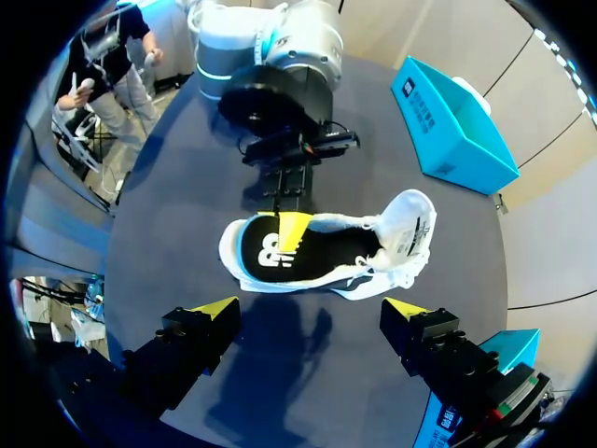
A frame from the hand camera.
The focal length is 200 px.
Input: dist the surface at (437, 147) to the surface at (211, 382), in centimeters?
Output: Roughly 58.8 centimeters
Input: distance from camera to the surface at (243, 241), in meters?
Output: Roughly 0.151 meters
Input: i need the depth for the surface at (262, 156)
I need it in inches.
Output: Roughly 7.5 inches
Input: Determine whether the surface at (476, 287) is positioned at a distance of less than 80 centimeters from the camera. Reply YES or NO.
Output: YES
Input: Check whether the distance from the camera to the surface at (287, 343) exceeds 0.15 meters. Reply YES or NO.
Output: YES
